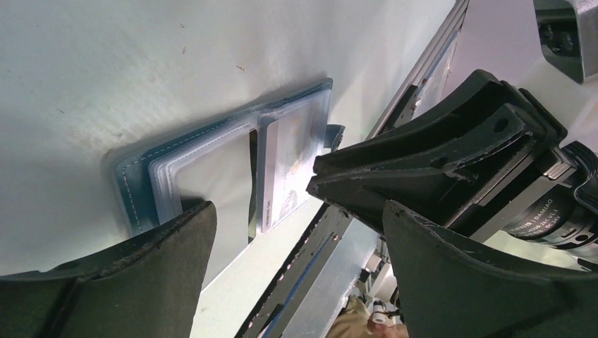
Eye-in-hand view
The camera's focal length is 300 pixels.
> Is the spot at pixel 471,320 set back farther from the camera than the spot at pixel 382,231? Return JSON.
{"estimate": false}
